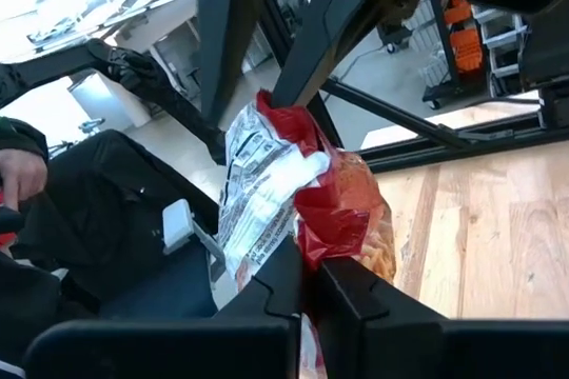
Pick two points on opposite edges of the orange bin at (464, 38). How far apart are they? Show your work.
Actual size ≈ 26.3 cm
Edges: (462, 31), (472, 70)
Size in the image = √((472 − 462)² + (70 − 31)²) = 40 px
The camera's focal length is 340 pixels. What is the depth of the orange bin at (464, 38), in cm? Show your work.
Distance = focal length × actual size ÷ size in the image = 340 × 26.3 ÷ 40 = 223.6 cm
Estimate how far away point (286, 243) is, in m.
0.10
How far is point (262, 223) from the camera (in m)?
0.11
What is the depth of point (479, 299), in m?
0.36
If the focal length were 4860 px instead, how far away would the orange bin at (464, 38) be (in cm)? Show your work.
Distance = focal length × actual size ÷ size in the image = 4860 × 26.3 ÷ 40 = 3195.4 cm
